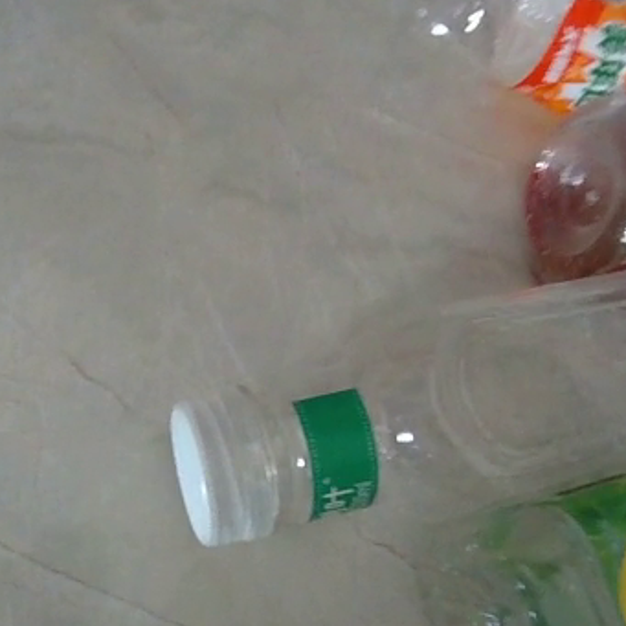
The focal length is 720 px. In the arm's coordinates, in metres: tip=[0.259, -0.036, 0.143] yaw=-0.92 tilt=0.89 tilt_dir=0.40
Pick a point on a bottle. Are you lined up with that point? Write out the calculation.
Bottle: at (518, 582)
Going straight down, the gripper lands at: (127, 582)
Offset right in the image ≈ 0.094 m
Offset up in the image ≈ -0.001 m
Image right, in the arm's axes = (cos(yaw), sin(yaw)) = (cos(-0.92), sin(-0.92)) = (0.606, -0.796)
Image up, in the arm's axes = (-sin(yaw), cos(yaw)) = (0.796, 0.606)
Move = offset right × image right + offset up × image up = 0.094 × (0.606, -0.796) + (-0.001) × (0.796, 0.606) = (0.056, -0.075) m
Goal = tip + move = (0.259, -0.036) + (0.056, -0.075) = (0.315, -0.111) m
Distance to move = √(0.056² + (-0.075)²) = 0.094 m
Lined up (within 0.02 m)? 0.094 ≥ 0.02, so no
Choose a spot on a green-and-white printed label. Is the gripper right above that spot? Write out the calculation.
Green-and-white printed label: at (335, 421)
Going straight down, the gripper lands at: (127, 582)
Offset right in the image ≈ 0.044 m
Offset up in the image ≈ 0.038 m
Image right, in the arm's axes = (cos(yaw), sin(yaw)) = (cos(-0.92), sin(-0.92)) = (0.606, -0.796)
Image up, in the arm's axes = (-sin(yaw), cos(yaw)) = (0.796, 0.606)
Move = offset right × image right + offset up × image up = 0.044 × (0.606, -0.796) + 0.038 × (0.796, 0.606) = (0.057, -0.012) m
Goal = tip + move = (0.259, -0.036) + (0.057, -0.012) = (0.316, -0.048) m
Distance to move = √(0.057² + (-0.012)²) = 0.058 m
Lined up (within 0.02 m)? 0.058 ≥ 0.02, so no
